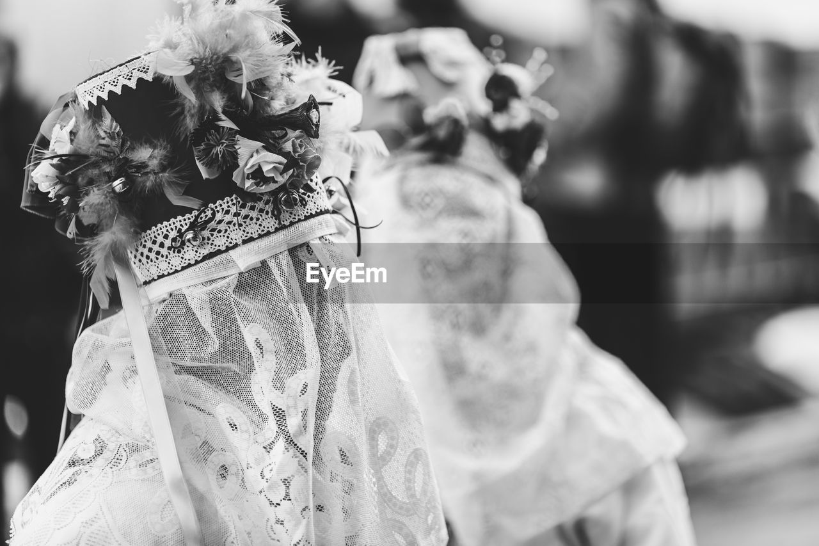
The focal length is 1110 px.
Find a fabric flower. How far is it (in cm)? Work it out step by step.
Position in the image: (260, 172)
Endpoints: (236, 183), (286, 160)
Apparent size = √((286 - 236)² + (183 - 160)²) = 55 px
True size ≈ 4.3 cm
Depth = focal length · true size / apparent size = 1110 · 4.3 / 55 = 86.8 cm
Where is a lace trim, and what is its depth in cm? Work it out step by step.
Position in the image: (216, 233)
Endpoints: (131, 260), (326, 197)
Apparent size = √((326 - 131)² + (260 - 197)²) = 205 px
True size ≈ 16.5 cm
Depth = focal length · true size / apparent size = 1110 · 16.5 / 205 = 89.3 cm
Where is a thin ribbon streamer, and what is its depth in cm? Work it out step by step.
Position in the image: (354, 215)
Endpoints: (335, 176), (360, 256)
Apparent size = √((360 - 335)² + (256 - 176)²) = 84 px
True size ≈ 7.4 cm
Depth = focal length · true size / apparent size = 1110 · 7.4 / 84 = 97.8 cm
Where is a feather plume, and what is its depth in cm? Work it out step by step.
Position in the image: (108, 254)
Endpoints: (94, 295), (125, 216)
Apparent size = √((125 - 94)² + (295 - 216)²) = 85 px
True size ≈ 6.8 cm
Depth = focal length · true size / apparent size = 1110 · 6.8 / 85 = 88.8 cm
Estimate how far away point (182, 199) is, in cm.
88.0
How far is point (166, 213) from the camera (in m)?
0.885
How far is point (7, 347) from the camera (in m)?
1.362
